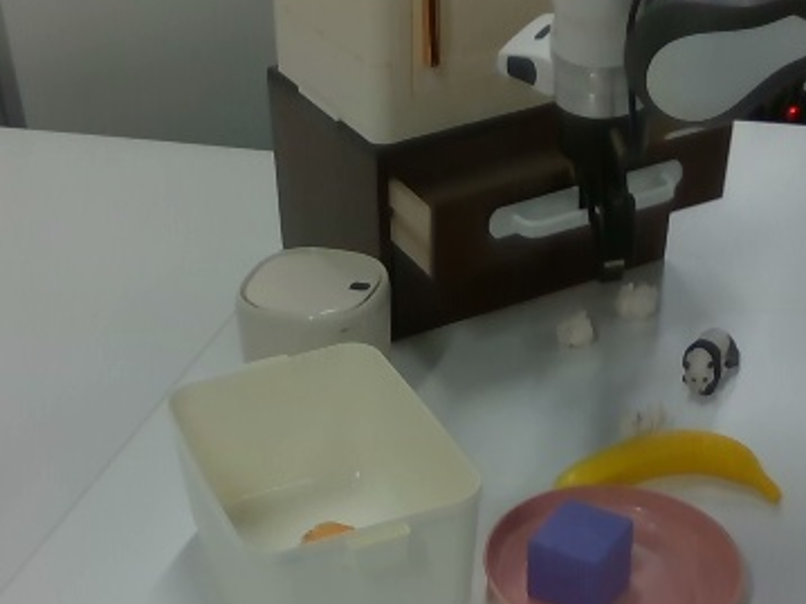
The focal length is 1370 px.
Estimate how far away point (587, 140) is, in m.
1.111
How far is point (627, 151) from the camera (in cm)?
111.7
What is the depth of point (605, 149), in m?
1.113
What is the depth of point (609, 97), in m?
1.066
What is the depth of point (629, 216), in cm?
112.7
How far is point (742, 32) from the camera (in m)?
0.902
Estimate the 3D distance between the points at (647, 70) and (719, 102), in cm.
5.3
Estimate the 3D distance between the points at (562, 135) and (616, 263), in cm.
12.3
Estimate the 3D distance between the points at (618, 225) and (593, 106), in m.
0.107
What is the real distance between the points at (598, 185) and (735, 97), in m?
0.221
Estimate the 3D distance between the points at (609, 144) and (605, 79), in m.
0.069
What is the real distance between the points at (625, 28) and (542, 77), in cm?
9.2
